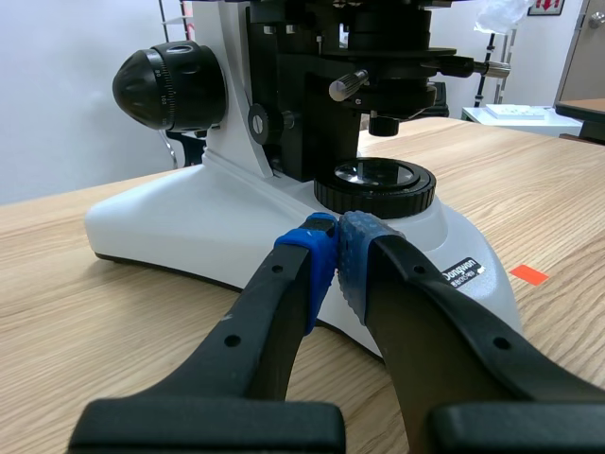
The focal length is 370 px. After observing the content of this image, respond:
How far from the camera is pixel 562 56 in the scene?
83.71 inches

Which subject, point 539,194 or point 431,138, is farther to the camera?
point 431,138

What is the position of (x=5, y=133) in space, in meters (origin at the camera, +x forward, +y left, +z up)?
(1.002, 0.819, 0.272)

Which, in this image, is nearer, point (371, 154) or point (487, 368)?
point (487, 368)

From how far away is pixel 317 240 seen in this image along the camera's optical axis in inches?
4.28

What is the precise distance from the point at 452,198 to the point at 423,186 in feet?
0.733

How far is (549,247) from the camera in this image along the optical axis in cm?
29.6

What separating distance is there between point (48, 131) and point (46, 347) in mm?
1105

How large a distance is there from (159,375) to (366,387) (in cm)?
10.5

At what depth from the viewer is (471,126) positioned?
0.674m

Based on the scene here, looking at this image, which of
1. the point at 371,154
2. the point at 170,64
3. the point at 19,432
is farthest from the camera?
the point at 371,154

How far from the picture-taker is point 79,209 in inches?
14.69

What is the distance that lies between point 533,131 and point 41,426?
1.889 metres

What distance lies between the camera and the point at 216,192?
0.802 feet

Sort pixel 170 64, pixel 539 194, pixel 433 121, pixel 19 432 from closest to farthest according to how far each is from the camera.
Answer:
pixel 19 432 → pixel 170 64 → pixel 539 194 → pixel 433 121

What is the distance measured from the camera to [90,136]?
3.743 ft

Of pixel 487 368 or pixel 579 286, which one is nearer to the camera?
pixel 487 368

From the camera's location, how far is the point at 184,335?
21.5 centimetres

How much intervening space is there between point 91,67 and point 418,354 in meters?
1.302

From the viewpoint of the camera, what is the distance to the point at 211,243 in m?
0.223

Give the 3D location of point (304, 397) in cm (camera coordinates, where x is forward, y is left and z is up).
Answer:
(17.7, 0.0, -7.8)

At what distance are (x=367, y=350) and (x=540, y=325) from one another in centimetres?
10.7

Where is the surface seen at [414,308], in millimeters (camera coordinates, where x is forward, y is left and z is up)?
(86, -25, -17)
